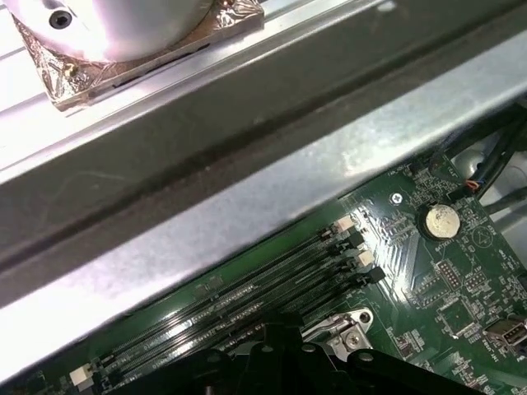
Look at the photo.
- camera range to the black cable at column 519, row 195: 21 cm.
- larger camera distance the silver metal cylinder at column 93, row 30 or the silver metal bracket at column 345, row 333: The silver metal cylinder.
